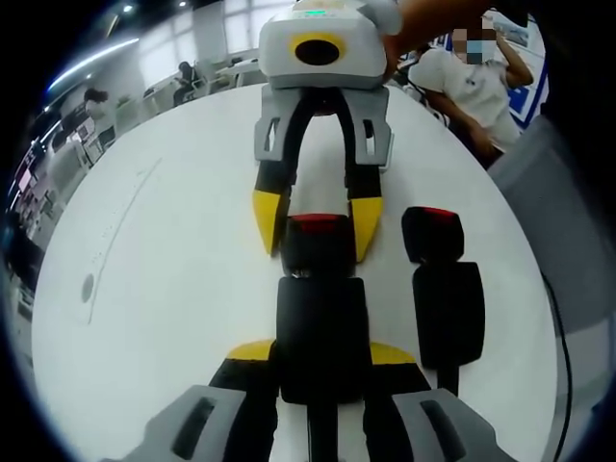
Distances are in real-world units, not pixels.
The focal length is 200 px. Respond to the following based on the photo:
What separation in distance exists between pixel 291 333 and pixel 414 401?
0.07m

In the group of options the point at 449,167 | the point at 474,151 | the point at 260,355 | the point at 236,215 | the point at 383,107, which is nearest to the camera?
the point at 260,355

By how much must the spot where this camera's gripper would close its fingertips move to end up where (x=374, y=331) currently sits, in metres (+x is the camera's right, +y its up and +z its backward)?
(0.035, 0.004, -0.009)

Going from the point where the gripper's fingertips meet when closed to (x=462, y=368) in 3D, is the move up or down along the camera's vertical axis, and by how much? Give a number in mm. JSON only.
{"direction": "down", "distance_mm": 29}

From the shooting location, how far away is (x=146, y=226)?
17.4 cm

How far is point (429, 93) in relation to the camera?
2.064 feet

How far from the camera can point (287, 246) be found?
135 mm

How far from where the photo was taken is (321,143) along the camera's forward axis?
9.61 inches

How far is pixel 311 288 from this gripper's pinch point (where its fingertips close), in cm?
3.9

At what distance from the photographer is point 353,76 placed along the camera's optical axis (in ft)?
0.30

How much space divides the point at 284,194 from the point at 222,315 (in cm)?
9.6

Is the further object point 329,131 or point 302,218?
point 329,131

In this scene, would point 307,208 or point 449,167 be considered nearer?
point 307,208

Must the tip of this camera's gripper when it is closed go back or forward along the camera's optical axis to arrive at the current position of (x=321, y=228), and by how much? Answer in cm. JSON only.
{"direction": "forward", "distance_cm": 2.2}

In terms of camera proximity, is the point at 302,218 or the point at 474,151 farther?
the point at 474,151

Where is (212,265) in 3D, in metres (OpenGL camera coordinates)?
(-0.085, -0.013, -0.150)

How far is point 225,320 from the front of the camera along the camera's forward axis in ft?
0.42

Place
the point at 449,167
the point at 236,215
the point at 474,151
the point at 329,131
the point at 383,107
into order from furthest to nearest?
the point at 474,151 > the point at 329,131 > the point at 449,167 > the point at 236,215 > the point at 383,107

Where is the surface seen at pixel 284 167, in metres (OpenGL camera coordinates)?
(-0.023, 0.057, -0.133)

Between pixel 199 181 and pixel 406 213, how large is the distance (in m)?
0.23

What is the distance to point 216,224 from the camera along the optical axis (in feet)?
0.56

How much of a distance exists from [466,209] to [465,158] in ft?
0.49

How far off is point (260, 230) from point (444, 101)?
0.98 meters

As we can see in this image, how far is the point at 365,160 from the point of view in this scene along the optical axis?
0.13m

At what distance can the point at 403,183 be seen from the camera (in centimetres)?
20.3

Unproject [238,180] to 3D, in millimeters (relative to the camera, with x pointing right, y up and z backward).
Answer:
(-88, 76, -205)

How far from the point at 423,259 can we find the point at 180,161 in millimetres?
340
